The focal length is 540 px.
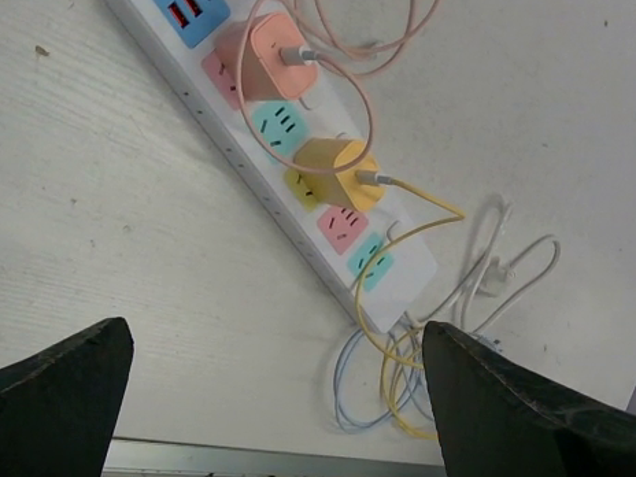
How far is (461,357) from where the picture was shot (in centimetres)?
11.7

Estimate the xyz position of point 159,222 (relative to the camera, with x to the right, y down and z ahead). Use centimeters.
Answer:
(-9.9, -1.0, 33.4)

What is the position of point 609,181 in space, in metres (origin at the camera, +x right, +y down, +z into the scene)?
(0.332, -0.064, 0.629)

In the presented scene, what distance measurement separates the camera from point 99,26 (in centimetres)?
29.4

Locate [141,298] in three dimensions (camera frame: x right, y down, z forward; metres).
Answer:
(-0.112, 0.038, 0.336)

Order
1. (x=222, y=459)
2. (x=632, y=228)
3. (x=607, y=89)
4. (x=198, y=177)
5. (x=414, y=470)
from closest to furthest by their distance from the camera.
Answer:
(x=198, y=177) < (x=222, y=459) < (x=414, y=470) < (x=607, y=89) < (x=632, y=228)

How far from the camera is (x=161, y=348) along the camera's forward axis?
1.144 feet

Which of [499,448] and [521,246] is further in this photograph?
[521,246]

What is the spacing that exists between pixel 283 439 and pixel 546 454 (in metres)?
0.38

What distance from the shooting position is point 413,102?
1.429 feet

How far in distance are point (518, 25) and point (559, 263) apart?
0.854 feet

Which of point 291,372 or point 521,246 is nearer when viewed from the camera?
point 291,372

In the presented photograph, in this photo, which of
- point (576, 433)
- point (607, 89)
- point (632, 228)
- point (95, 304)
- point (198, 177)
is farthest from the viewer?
point (632, 228)

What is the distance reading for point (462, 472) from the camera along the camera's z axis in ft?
0.38

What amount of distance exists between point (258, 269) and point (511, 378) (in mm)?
294

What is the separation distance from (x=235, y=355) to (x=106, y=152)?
166mm

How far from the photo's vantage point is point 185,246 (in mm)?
347

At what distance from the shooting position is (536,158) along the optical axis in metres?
0.54

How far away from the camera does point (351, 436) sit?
0.47 m

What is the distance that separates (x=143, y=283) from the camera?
0.33m

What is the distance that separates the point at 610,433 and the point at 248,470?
390 mm

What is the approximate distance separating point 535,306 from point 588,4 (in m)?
0.30

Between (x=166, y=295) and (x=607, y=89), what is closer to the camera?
(x=166, y=295)
